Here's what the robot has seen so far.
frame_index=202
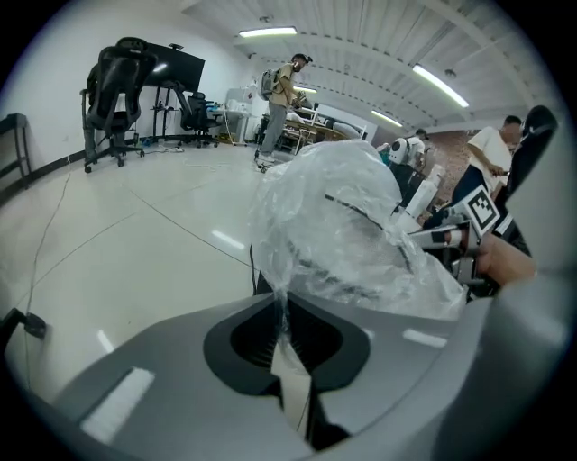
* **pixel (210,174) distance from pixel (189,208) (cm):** 52.1
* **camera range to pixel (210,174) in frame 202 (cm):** 91.6
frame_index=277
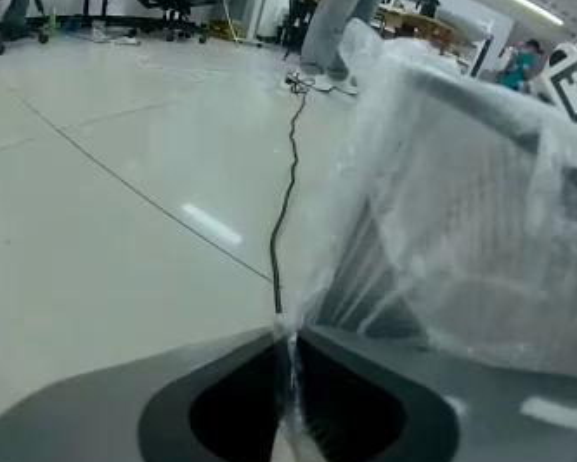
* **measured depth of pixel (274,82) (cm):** 126.6
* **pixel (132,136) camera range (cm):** 49.4
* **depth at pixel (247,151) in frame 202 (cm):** 237.5
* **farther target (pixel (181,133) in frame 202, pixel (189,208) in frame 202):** pixel (181,133) in frame 202
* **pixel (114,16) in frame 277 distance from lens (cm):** 188.7
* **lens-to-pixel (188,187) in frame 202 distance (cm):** 67.4
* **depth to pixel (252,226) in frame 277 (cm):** 39.9
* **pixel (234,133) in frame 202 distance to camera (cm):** 299.9
